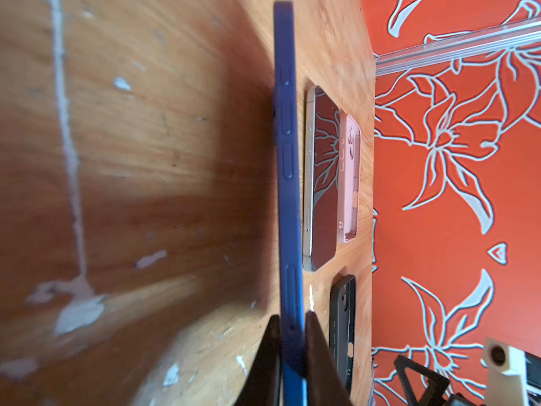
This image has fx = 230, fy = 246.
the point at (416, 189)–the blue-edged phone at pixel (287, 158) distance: 0.589 meters
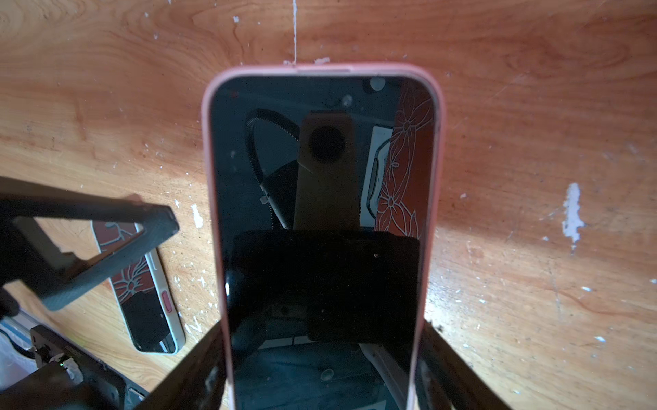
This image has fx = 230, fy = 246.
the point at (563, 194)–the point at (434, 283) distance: 0.079 meters
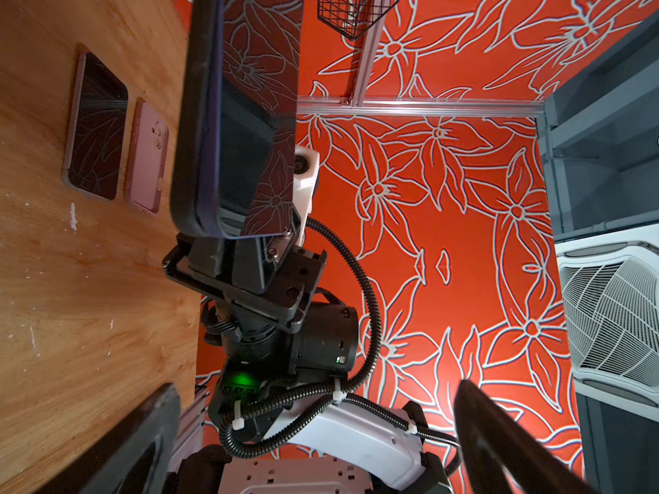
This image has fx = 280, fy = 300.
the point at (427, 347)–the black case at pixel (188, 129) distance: 0.770 meters
